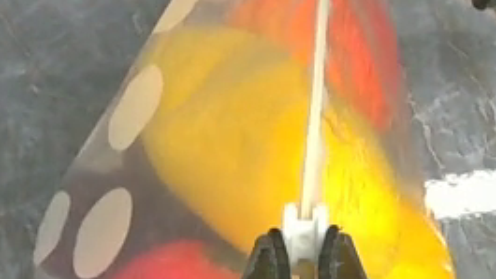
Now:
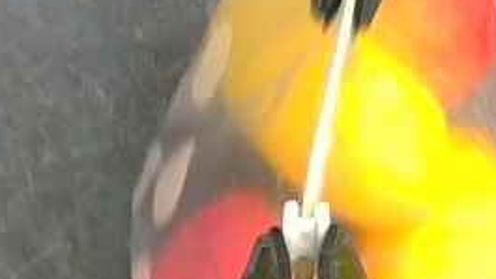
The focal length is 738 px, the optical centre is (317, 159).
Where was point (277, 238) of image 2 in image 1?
on the gripper
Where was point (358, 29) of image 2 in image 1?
moved
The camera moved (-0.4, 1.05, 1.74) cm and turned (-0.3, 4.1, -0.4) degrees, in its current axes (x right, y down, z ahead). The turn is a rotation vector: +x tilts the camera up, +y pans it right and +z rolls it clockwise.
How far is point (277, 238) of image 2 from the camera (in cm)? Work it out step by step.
Match in image 1: it moves with the camera, so can't triangulate
Estimated depth ≈ 13.9 cm
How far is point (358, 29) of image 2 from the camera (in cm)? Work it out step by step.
Match in image 1: it moved, so can't triangulate
Estimated depth ≈ 16.9 cm
